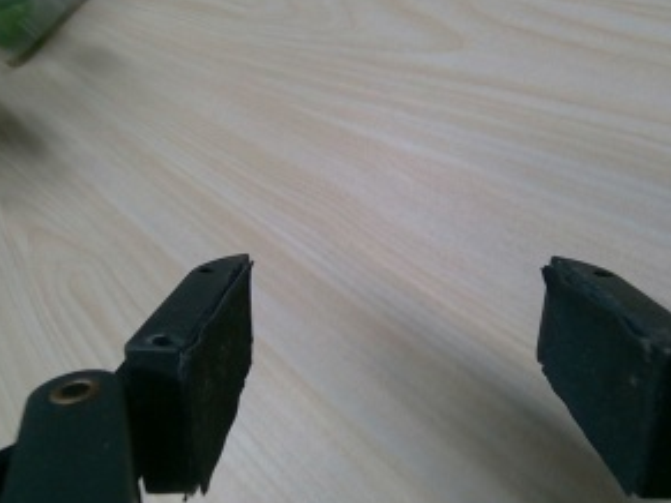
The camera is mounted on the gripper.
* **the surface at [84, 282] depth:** 22 centimetres
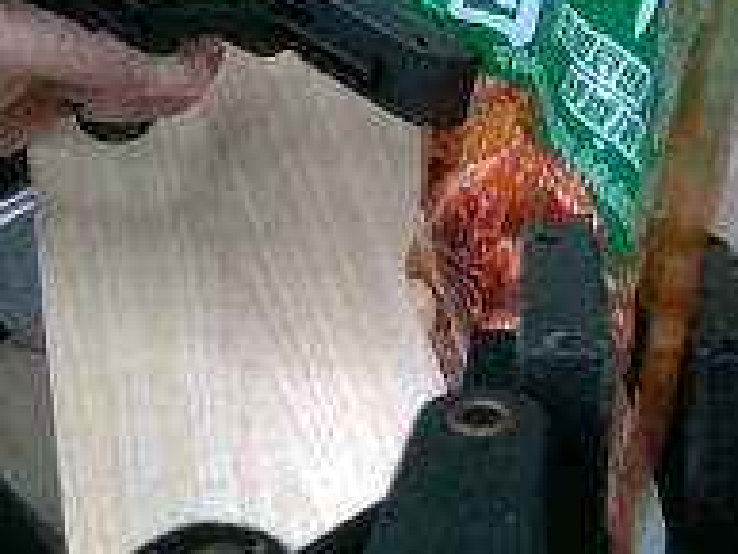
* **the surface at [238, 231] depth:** 30 centimetres
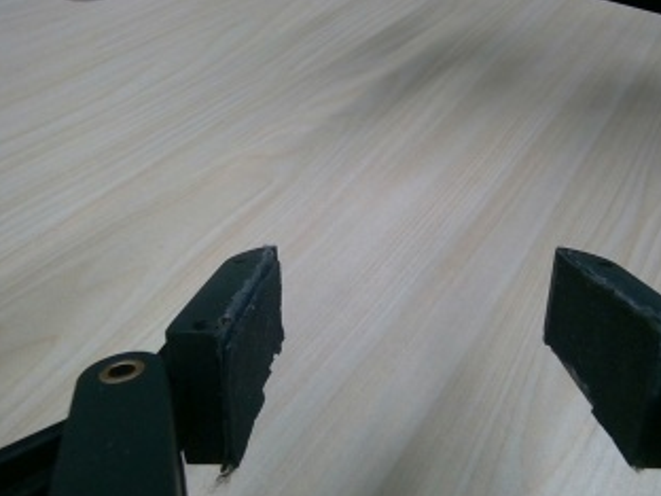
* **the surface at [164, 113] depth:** 28 centimetres
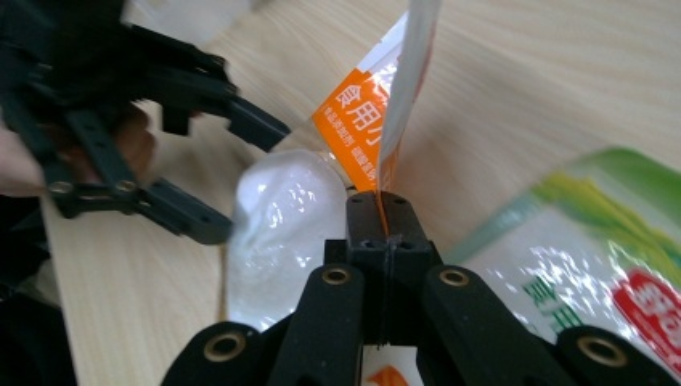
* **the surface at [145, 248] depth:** 25 centimetres
